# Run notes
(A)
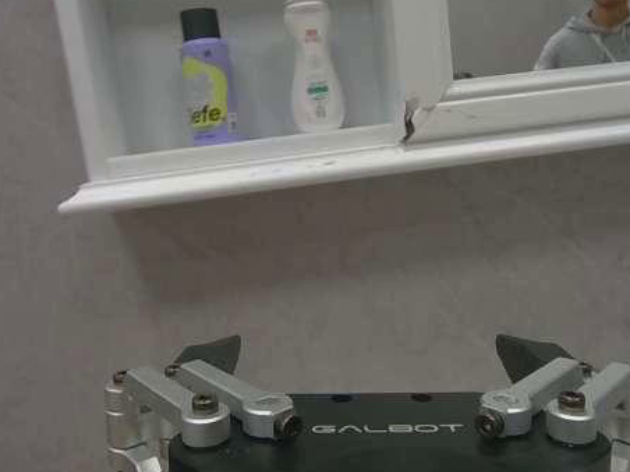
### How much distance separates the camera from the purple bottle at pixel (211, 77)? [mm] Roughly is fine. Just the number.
186

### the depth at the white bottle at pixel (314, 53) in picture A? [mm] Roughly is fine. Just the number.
186

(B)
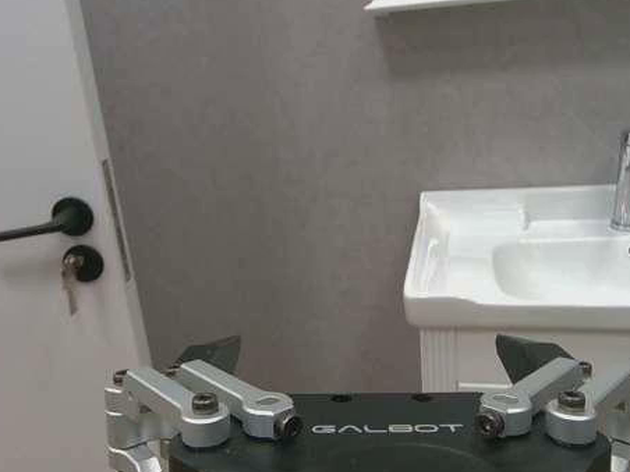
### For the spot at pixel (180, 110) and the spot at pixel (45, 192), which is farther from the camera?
spot at pixel (180, 110)

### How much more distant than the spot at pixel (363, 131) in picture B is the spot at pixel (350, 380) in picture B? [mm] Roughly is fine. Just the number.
208

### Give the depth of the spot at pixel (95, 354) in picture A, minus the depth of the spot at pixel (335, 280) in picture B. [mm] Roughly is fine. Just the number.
-1041

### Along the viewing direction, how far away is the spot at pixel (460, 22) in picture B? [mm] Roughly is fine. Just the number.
1027

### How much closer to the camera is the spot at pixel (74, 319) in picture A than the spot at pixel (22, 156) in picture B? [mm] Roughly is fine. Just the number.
472

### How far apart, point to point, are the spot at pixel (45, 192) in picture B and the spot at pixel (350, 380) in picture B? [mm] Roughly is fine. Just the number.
875

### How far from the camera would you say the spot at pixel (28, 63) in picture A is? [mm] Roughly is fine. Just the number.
204

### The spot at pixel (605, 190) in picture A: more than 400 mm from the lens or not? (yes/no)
No.

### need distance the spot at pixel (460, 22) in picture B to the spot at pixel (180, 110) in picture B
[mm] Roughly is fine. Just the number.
620

